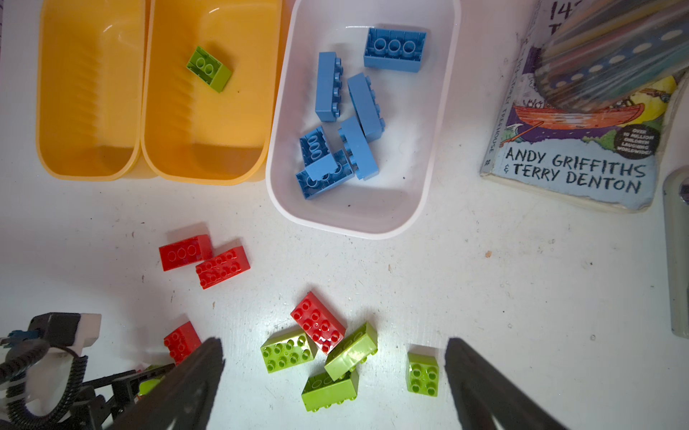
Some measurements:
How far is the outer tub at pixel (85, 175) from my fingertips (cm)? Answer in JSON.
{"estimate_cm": 39.6}
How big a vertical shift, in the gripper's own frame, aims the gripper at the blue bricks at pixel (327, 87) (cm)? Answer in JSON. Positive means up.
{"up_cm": 8.5}
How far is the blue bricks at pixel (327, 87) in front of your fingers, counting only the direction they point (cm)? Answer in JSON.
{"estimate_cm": 24.2}
